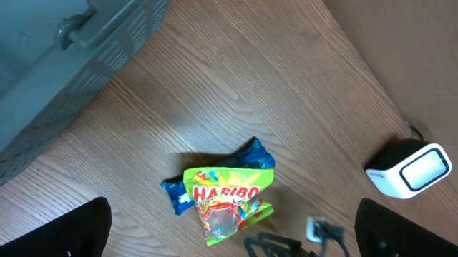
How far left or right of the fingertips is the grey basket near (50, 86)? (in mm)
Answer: 126 mm to the left.
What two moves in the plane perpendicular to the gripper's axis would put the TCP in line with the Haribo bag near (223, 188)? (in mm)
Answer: 11 mm to the left, 181 mm down.
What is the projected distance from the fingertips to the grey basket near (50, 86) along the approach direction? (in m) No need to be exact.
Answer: 0.09 m.
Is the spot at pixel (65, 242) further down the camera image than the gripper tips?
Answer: Yes.
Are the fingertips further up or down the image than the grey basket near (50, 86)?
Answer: Down.
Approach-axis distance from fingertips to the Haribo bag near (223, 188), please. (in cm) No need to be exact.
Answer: 22 cm.
